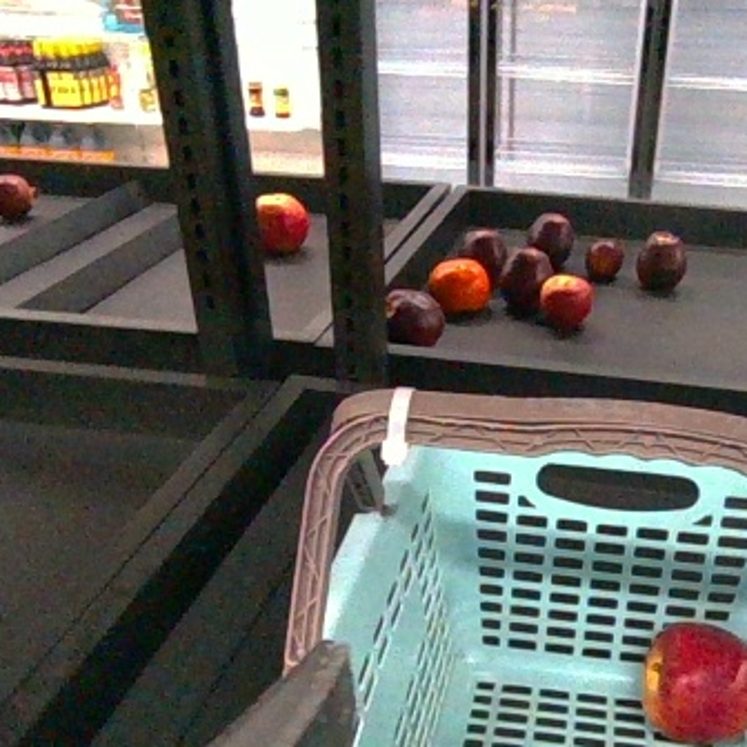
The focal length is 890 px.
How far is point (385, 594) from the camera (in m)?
0.488
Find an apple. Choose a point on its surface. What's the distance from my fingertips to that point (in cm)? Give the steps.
Where the fingertips would meet: at (584, 666), depth ≈ 10.2 cm
Apple: at (703, 679), depth ≈ 56.8 cm
Ahead = object depth - fingertip depth = 56.8 - 10.2 = 46.6 cm
Right of the fingertips ≈ 11.8 cm
Down from the fingertips ≈ 10.6 cm
Total distance = √(ahead² + right² + down²) = √(46.6² + 11.8² + 10.6²) = 49.2 cm
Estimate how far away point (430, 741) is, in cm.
58.8
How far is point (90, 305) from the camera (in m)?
1.301
